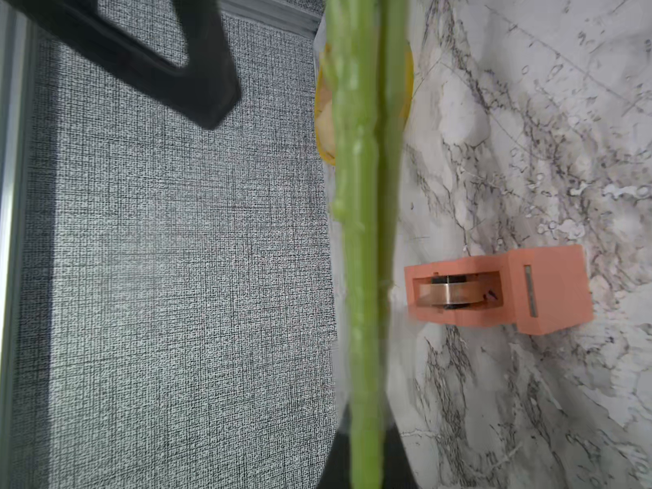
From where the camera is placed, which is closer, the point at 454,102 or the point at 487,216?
the point at 487,216

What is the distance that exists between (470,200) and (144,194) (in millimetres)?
523

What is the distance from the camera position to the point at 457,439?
237 millimetres

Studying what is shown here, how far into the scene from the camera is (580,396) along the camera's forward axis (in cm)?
14.7

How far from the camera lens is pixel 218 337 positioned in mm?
509

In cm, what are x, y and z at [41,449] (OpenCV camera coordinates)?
(-38.8, 26.5, 42.7)

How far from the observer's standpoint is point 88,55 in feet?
0.321

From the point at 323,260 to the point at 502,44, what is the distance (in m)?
0.443

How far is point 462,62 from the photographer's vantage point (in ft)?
0.748

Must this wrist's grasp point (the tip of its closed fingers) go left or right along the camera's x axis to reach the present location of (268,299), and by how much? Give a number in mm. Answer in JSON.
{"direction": "left", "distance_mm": 118}

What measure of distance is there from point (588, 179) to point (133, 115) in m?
0.646

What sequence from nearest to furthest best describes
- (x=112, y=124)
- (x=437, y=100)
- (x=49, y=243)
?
(x=437, y=100) → (x=49, y=243) → (x=112, y=124)

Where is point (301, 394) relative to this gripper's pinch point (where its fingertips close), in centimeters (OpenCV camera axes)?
(-5.6, 21.7, 43.5)

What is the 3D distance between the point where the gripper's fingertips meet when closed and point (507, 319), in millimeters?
107

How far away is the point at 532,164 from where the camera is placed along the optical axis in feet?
0.566

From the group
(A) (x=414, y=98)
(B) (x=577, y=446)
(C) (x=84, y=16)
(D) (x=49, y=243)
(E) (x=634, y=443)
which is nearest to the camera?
(C) (x=84, y=16)

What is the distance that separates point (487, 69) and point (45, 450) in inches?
27.01

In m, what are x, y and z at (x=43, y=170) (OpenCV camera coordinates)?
(-0.426, -0.106, 0.482)

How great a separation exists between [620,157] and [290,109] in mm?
584

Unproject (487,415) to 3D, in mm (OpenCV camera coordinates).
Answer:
(133, 132, 207)

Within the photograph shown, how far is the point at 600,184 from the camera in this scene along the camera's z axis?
0.138m

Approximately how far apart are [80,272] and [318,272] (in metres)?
0.375

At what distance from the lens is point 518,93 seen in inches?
7.15

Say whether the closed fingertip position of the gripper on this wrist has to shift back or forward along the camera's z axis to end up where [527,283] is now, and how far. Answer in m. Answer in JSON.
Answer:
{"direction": "forward", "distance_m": 0.035}

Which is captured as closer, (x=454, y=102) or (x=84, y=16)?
(x=84, y=16)

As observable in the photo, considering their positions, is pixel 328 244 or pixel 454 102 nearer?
pixel 454 102

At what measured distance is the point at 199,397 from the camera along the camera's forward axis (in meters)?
0.488
